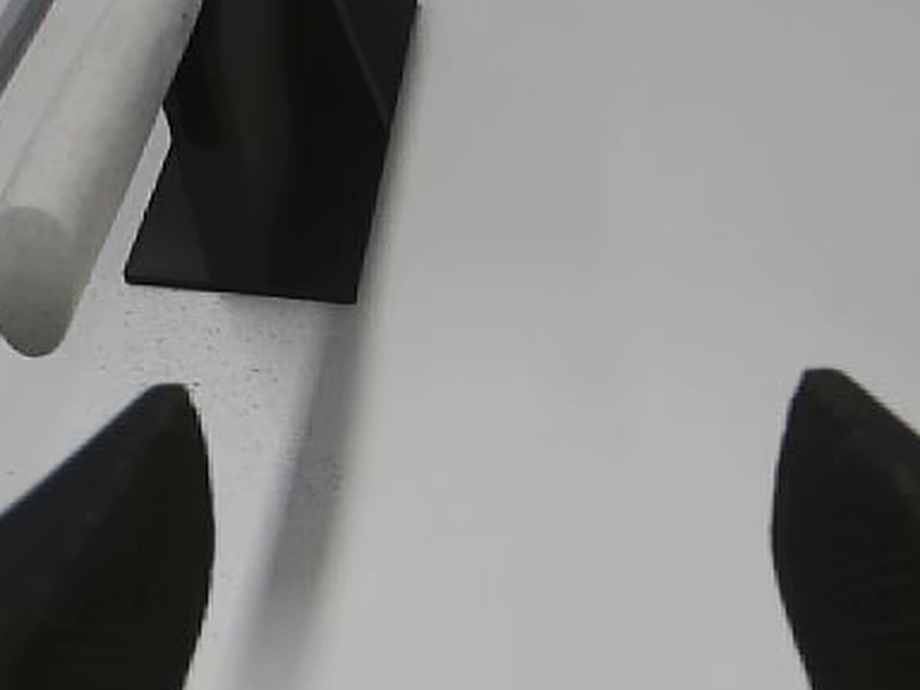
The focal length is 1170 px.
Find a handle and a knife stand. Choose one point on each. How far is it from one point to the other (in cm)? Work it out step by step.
Handle: at (109, 113), depth ≈ 25.3 cm
Knife stand: at (281, 49), depth ≈ 38.4 cm
Difference in the image plane ≈ 3.5 cm
Depth difference = 38.4 - 25.3 = 13.1 cm
Total distance = √(difference in the image plane² + depth difference²) = √(3.5² + 13.1²) = 13.6 cm
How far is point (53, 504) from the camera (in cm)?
9.3
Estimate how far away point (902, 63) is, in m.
0.487
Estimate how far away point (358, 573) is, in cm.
34.2
